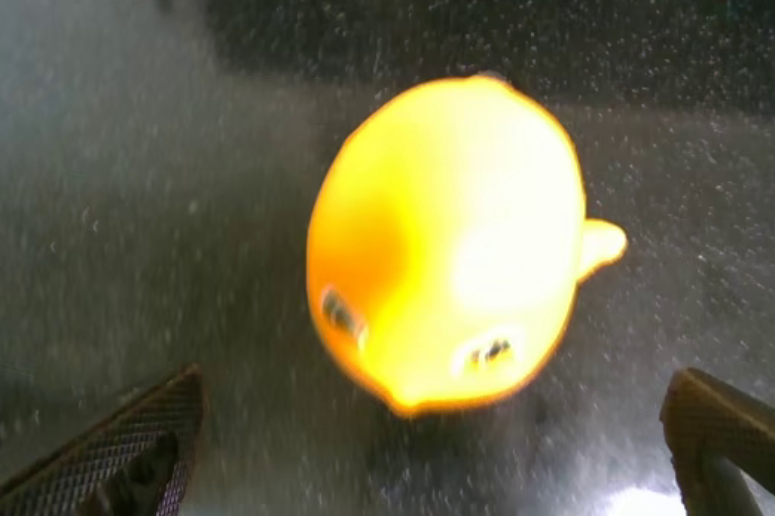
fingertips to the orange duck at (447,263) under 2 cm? no
